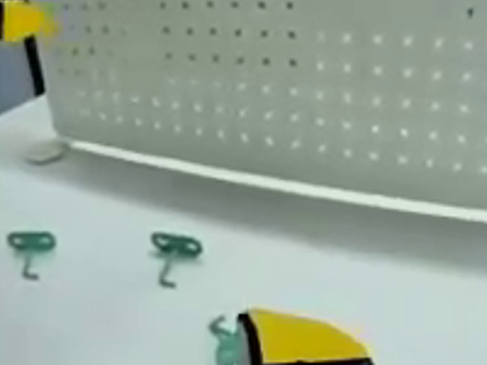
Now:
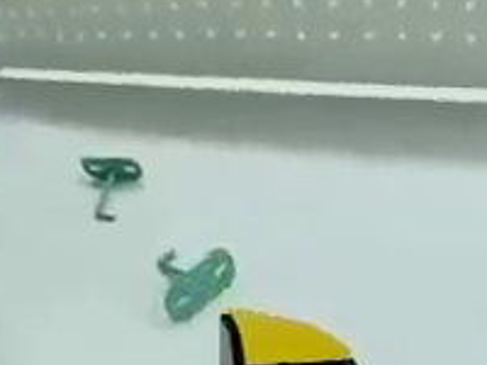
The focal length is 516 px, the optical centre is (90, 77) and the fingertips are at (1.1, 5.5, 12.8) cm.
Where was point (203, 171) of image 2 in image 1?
[247, 256]
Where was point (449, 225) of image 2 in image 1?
[442, 318]
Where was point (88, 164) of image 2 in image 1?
[157, 237]
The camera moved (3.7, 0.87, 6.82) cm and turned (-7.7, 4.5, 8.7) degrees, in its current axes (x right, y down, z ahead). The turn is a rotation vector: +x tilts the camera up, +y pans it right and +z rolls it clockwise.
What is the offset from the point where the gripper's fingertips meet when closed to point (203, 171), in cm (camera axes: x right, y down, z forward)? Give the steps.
Same point in image 1: (247, 256)
Lens distortion: too large to triangulate
Depth ≈ 33.5 cm
Right of the camera ≈ 7.5 cm
Down from the camera ≈ 6.3 cm
From the fingertips = (right, down, depth) - fingertips = (7.5, 6.3, 33.5) - (1.1, 5.5, 12.8) = (6.4, 0.8, 20.7) cm
Would the fingertips close on that exact spot? no
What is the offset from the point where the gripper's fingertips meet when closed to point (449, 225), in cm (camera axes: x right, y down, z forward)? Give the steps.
Same point in image 1: (442, 318)
Lens distortion: too large to triangulate
Depth ≈ 22.2 cm
Right of the camera ≈ 19.5 cm
Down from the camera ≈ 8.0 cm
From the fingertips = (right, down, depth) - fingertips = (19.5, 8.0, 22.2) - (1.1, 5.5, 12.8) = (18.4, 2.5, 9.4) cm
Would the fingertips close on that exact spot? no
